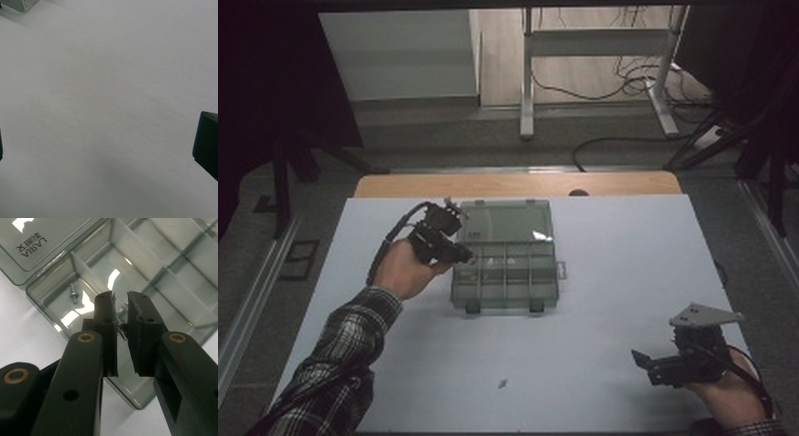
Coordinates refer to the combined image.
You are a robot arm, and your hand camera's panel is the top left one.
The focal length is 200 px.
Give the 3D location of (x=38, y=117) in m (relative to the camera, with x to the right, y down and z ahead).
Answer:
(-0.059, 0.007, 0.159)

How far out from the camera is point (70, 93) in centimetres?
17.2

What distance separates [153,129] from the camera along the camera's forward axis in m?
0.167

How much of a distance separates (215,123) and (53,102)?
0.396ft

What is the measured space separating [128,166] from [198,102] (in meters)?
0.085

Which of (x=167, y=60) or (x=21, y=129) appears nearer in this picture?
(x=21, y=129)

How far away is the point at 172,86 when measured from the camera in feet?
0.613

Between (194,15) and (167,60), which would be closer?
(167,60)

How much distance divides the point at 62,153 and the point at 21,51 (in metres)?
0.112

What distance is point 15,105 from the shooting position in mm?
161

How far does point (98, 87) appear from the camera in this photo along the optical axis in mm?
178

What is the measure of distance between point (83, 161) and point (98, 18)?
0.153 metres

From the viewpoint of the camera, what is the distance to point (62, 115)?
0.163 metres

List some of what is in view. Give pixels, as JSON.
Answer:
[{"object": "box", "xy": [15, 3]}]

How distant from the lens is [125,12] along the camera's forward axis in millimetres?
223

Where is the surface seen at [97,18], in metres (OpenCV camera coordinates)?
(-0.013, -0.098, 0.215)

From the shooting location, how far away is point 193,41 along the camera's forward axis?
0.701 feet
